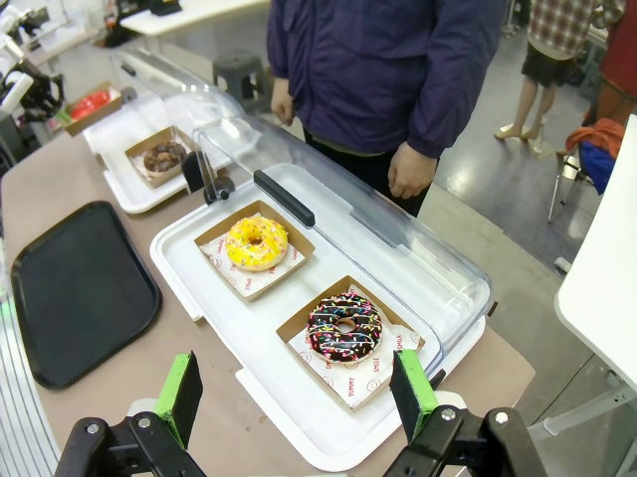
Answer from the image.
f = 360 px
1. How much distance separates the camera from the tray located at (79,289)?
~0.518 metres
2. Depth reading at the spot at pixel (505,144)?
~2.181 metres
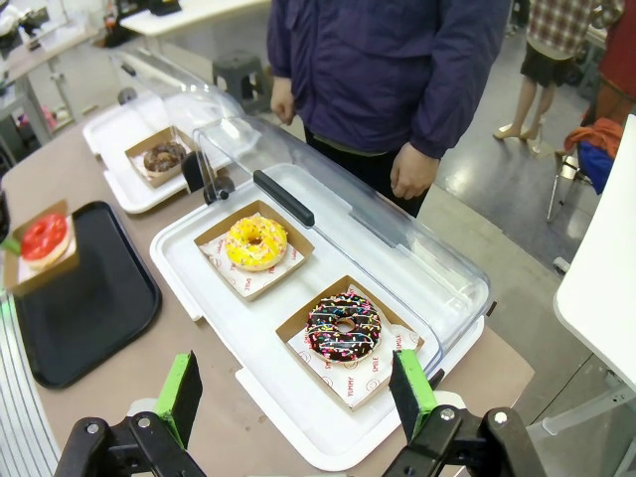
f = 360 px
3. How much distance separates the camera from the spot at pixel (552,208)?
~1.797 metres
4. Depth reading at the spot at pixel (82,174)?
~0.716 metres
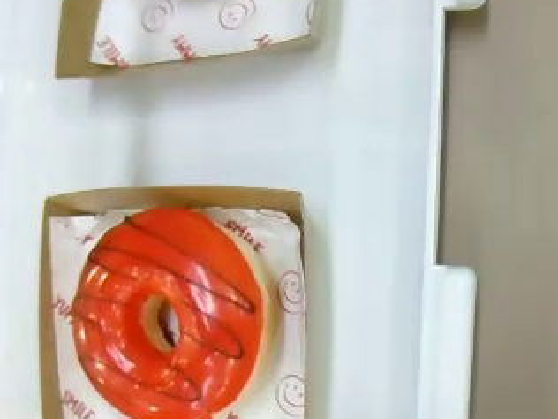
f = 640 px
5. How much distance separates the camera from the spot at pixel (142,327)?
~0.262 metres
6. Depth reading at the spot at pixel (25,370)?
~0.326 metres
